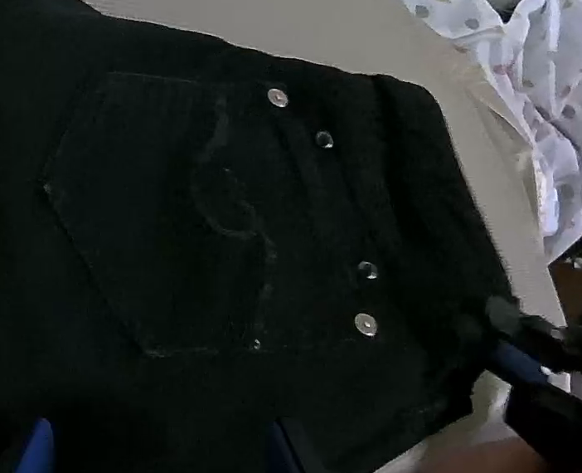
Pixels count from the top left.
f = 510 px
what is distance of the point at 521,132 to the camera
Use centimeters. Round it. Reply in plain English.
In camera coordinates, the point at 521,132 has a depth of 83 cm.
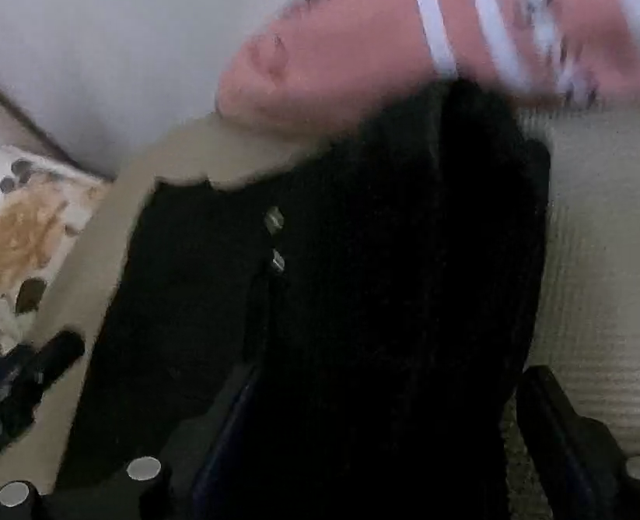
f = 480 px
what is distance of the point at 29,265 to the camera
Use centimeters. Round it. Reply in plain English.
In camera coordinates, the point at 29,265 has a depth of 51 cm.
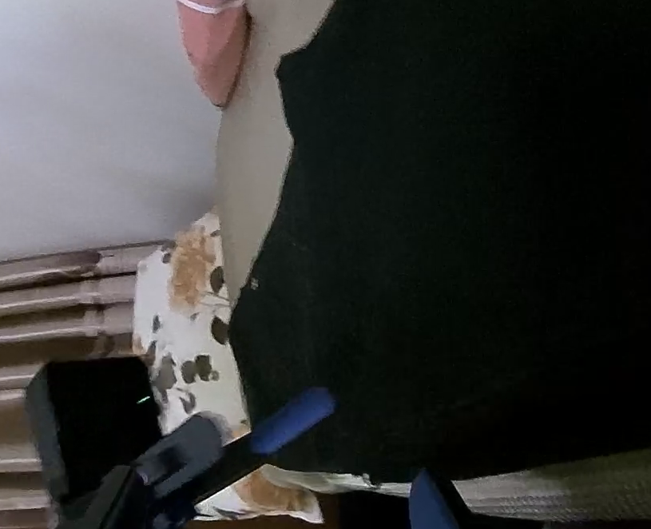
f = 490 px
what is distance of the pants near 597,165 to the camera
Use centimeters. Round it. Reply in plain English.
In camera coordinates, the pants near 597,165 has a depth of 10 cm.
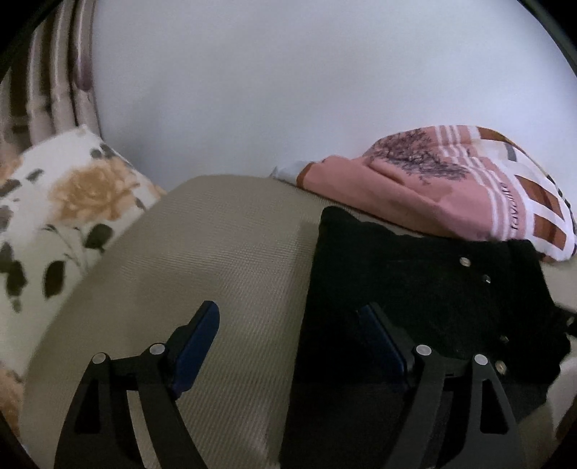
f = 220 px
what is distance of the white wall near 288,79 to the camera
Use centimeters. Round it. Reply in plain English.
In camera coordinates, the white wall near 288,79 has a depth of 34 cm.
